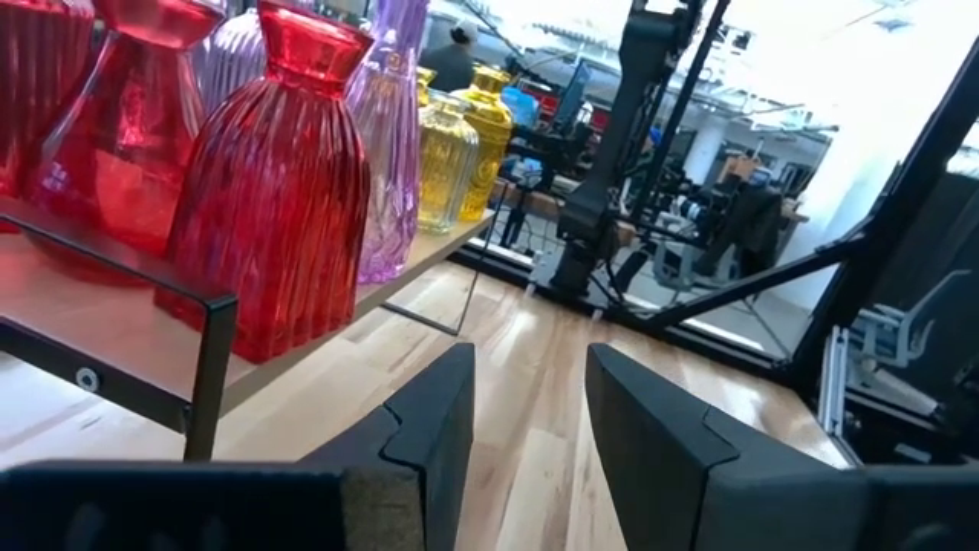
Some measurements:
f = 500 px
1. How far must I translate sideways so my jaws align with the black frame rail at (188, 415)?
A: 96 millimetres right
B: 96 millimetres left
B: 96 millimetres left
2. How much farther forward along the gripper's axis is the black frame rail at (188, 415) than the fingertips, in mm? No need to be exact.
21 millimetres
3. I need the approach-axis distance from the fingertips to the ribbed red vase at (46, 25).
A: 65 millimetres
B: 99 millimetres
B: 99 millimetres
4. If the end effector wanted to touch the yellow vase at (491, 120), how should it shift along each of its own axes?
A: 12 millimetres left; 40 millimetres down; 327 millimetres forward
B: 12 millimetres left; 40 millimetres up; 327 millimetres forward
B: 12 millimetres left; 40 millimetres up; 327 millimetres forward
5. Which way should you move, and how far in each direction, so you point directly at the ribbed red vase at (46, 25)?
A: 170 millimetres left; 81 millimetres down
B: 170 millimetres left; 81 millimetres up
C: 170 millimetres right; 81 millimetres up
D: 170 millimetres right; 81 millimetres down
B: 170 millimetres left; 81 millimetres up
